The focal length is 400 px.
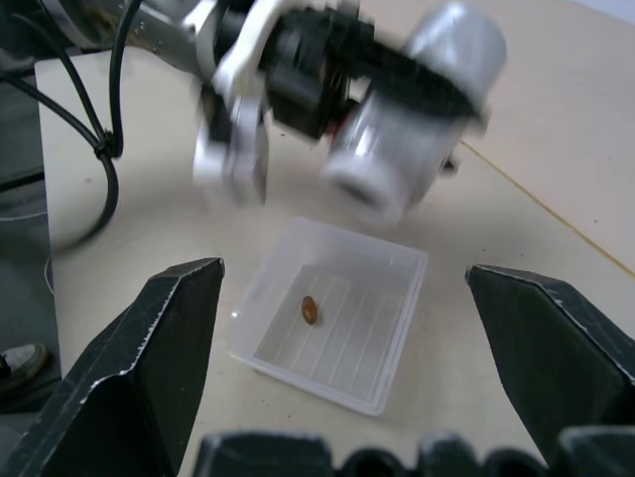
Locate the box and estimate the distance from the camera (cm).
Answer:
(392, 259), 30.3 cm

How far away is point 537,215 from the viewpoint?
0.329 m

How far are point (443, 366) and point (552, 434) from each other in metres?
0.187

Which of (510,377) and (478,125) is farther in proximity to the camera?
(478,125)

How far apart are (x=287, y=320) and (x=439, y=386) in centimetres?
10.7

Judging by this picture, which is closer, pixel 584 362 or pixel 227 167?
pixel 584 362

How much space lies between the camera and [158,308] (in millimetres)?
68

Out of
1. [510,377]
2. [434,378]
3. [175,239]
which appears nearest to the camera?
[510,377]

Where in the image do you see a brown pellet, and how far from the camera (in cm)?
(308, 310), 27.5 cm

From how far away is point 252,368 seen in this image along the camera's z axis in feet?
0.844

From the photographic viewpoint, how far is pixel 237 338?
0.270 meters

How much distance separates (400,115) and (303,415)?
0.577 ft

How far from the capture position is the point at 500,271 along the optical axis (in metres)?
0.089

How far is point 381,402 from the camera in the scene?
236 millimetres

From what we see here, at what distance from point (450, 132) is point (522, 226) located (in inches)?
6.57

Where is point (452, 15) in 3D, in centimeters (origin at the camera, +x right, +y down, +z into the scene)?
(6.8, -11.2, 20.1)

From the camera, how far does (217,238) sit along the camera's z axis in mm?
327

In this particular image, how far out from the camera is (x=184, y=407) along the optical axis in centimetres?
7.3

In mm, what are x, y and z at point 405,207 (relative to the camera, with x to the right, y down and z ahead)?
(45, -16, 205)
